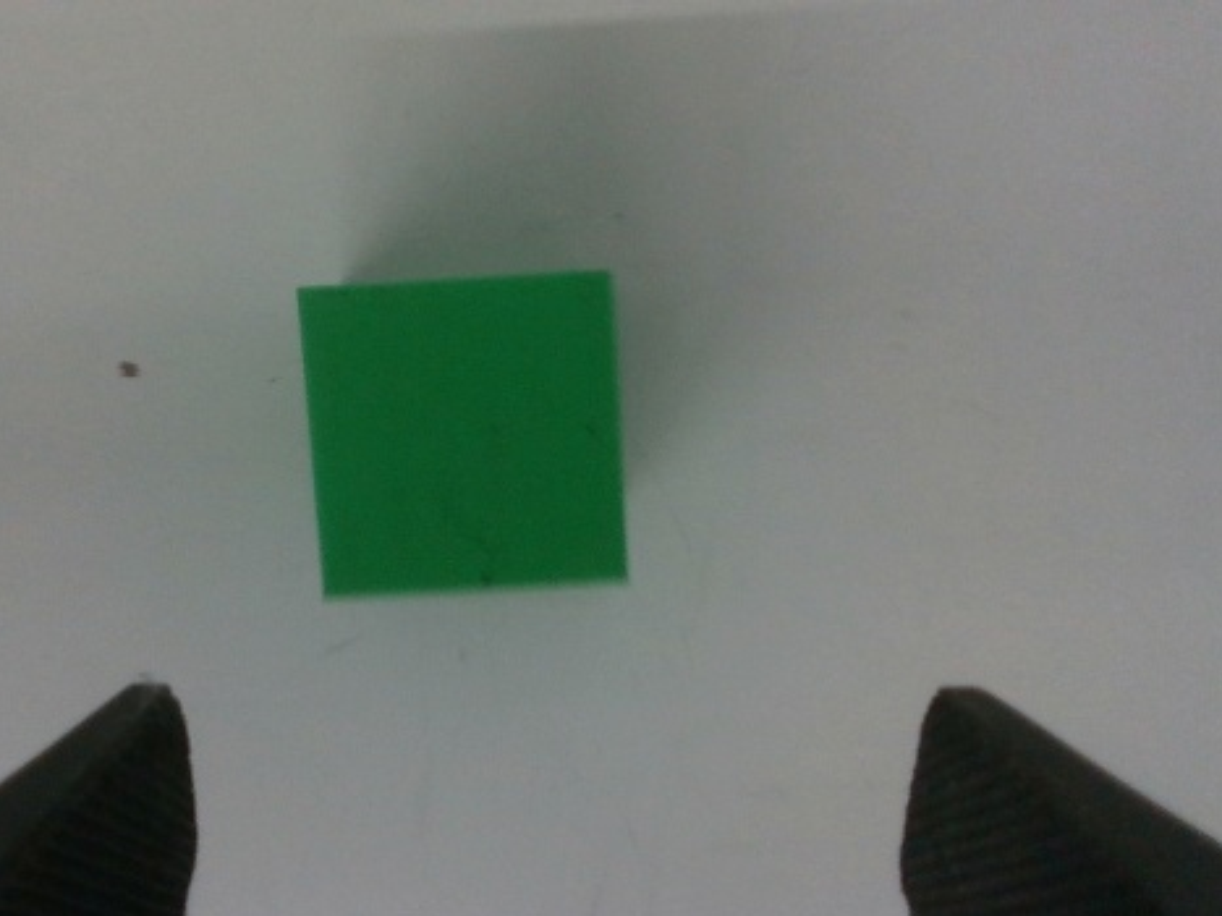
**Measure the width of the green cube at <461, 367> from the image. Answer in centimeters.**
5

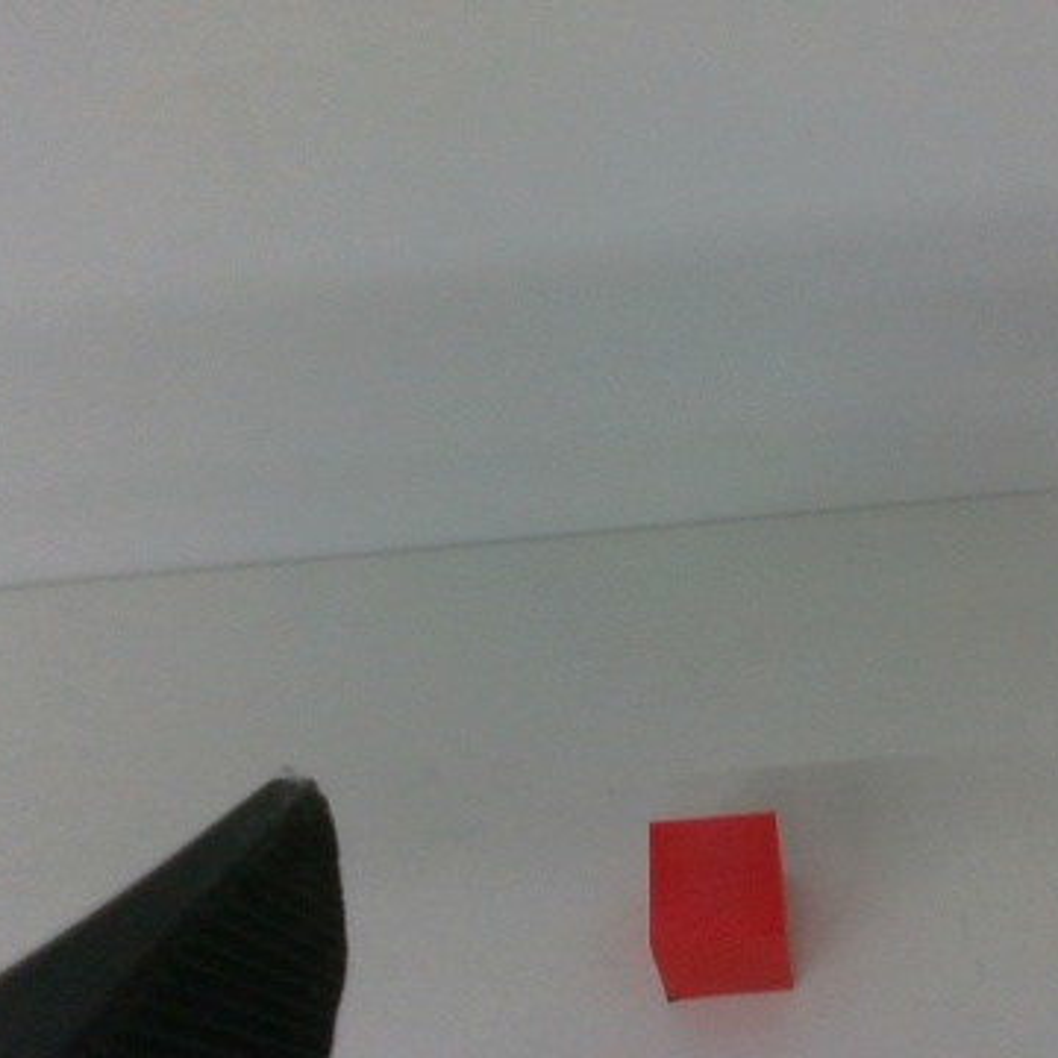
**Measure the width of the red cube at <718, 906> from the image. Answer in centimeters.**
5

